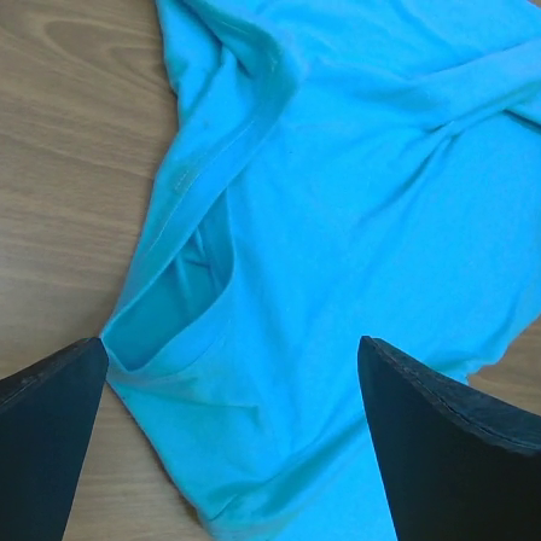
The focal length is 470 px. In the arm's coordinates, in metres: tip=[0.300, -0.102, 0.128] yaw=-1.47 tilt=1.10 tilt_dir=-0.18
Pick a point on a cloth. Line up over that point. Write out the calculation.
Cloth: pixel (387, 169)
Where the gripper would land: (157, 353)
Gap right in the picture ≈ 0.176 m
Gap up in the picture ≈ 0.132 m
Picture right, in the arm's axes = (cos(yaw), sin(yaw)) = (cos(-1.47), sin(-1.47)) = (0.101, -0.995)
Picture up, in the arm's axes = (-sin(yaw), cos(yaw)) = (0.995, 0.101)
Move = gap right × picture right + gap up × picture up = 0.176 × (0.101, -0.995) + 0.132 × (0.995, 0.101) = (0.149, -0.162) m
Target = tip + move = (0.300, -0.102) + (0.149, -0.162) = (0.449, -0.264) m
Distance to move = √(0.149² + (-0.162)²) = 0.220 m
Already lined up (within 0.02 m)? 0.220 ≥ 0.02, so no
